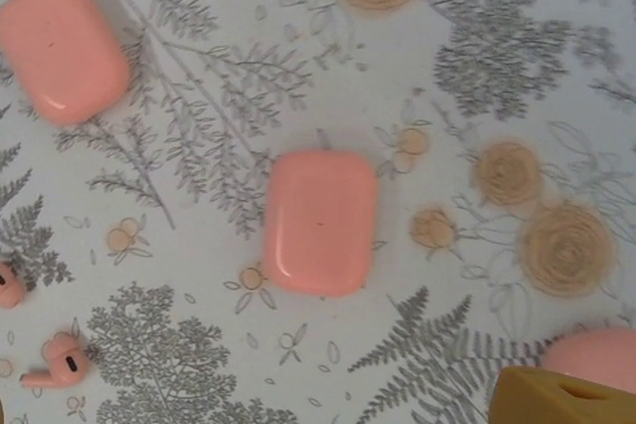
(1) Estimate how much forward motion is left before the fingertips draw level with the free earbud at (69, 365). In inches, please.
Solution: About 4.0 inches, forward only.
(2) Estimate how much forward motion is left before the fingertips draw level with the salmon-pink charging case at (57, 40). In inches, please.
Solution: About 6.0 inches, forward only.
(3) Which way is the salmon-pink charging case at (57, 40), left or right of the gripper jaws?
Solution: I'd say left.
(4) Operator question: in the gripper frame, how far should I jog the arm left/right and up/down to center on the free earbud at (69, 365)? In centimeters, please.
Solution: Aligning the claw with the free earbud at (69, 365) in the gripper's frame takes 7.5 centimeters to the left and 8.8 centimeters down.
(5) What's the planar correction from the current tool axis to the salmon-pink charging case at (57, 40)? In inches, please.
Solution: You'd move 3.0 inches to the left and 1.5 inches up.
